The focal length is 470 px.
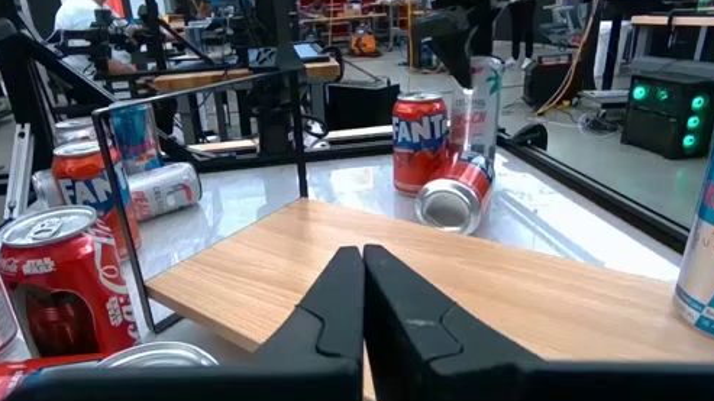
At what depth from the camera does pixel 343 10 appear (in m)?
3.901

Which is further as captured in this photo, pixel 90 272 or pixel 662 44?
pixel 662 44

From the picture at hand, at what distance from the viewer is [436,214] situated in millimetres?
500

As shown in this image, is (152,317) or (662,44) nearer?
(152,317)

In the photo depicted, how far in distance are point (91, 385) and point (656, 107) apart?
360.7 centimetres

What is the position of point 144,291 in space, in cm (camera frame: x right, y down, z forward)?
(-16.7, 7.2, 35.6)

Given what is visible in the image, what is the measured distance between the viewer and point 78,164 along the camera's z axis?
43.6 centimetres

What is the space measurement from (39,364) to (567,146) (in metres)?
3.453

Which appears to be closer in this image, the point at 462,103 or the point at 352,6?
the point at 462,103

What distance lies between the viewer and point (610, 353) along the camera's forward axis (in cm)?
26.9

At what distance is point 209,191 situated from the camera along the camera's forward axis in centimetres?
67.8

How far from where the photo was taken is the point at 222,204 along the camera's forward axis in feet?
2.078

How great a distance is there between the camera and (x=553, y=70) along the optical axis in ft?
12.574

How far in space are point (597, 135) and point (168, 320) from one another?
364.9cm

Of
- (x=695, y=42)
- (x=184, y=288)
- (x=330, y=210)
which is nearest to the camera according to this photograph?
(x=184, y=288)

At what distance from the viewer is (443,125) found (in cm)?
58.3

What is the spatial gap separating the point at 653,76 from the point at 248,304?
11.280 ft

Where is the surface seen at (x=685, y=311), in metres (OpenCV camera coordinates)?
(0.192, 0.065, 0.291)

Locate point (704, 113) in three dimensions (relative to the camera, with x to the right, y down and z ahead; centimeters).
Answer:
(204.2, -51.4, 292.2)

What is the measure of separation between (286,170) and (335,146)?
107 millimetres

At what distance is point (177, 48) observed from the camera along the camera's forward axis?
2053 mm

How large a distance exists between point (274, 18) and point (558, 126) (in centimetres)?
353.1

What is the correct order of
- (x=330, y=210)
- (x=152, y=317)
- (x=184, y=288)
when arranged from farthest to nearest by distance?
(x=330, y=210) → (x=152, y=317) → (x=184, y=288)
